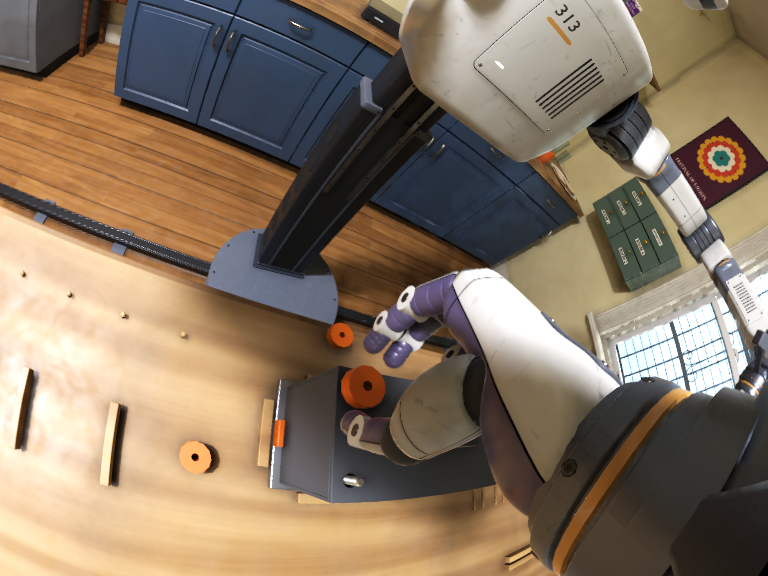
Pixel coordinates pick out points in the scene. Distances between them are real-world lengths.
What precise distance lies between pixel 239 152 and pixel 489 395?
1707mm

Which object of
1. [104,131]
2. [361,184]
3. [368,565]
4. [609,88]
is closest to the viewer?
[368,565]

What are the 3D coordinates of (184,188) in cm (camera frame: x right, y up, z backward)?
(-87.4, 43.6, -117.3)

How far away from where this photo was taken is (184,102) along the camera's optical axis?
110.9 cm

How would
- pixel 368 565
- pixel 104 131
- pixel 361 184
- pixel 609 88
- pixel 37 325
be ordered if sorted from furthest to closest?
pixel 104 131 > pixel 361 184 > pixel 609 88 > pixel 368 565 > pixel 37 325

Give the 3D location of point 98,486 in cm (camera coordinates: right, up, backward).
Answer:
(-22.5, -15.7, -14.6)

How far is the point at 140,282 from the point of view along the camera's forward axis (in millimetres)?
237

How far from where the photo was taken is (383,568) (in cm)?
24.9

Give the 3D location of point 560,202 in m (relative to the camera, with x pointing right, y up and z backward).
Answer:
(1.035, 0.502, -1.644)

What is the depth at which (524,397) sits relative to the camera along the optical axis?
7.2 centimetres

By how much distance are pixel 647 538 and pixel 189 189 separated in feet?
5.052

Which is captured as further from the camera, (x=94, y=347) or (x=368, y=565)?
(x=368, y=565)

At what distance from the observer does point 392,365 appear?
0.202 m

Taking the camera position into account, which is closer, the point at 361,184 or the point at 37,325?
the point at 37,325

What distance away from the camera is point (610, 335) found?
1.447m

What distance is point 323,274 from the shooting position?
1.127 metres

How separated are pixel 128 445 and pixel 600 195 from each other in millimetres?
2338

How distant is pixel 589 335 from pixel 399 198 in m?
1.335

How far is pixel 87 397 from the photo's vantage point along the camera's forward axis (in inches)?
6.72

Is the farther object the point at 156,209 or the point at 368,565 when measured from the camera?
the point at 156,209

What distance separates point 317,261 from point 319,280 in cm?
7.5

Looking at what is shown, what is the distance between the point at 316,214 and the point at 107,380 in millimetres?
659

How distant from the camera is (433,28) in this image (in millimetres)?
260
